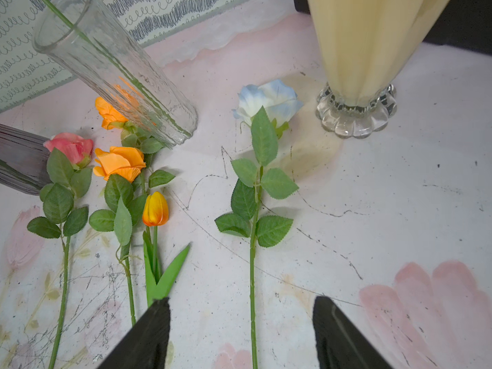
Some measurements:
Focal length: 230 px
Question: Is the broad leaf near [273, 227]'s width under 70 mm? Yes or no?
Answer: Yes.

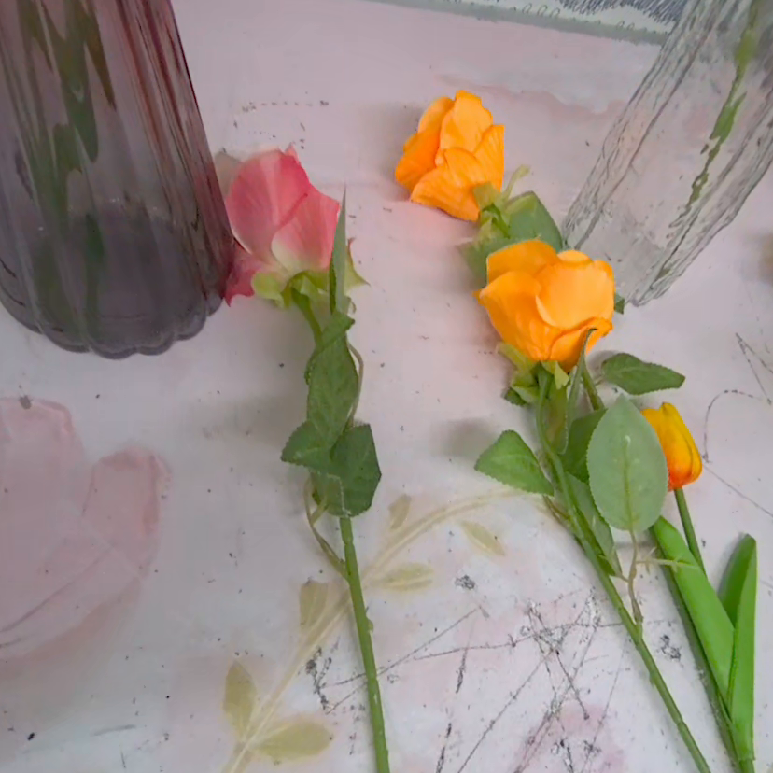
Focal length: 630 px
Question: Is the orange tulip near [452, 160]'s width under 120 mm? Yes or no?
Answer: Yes.

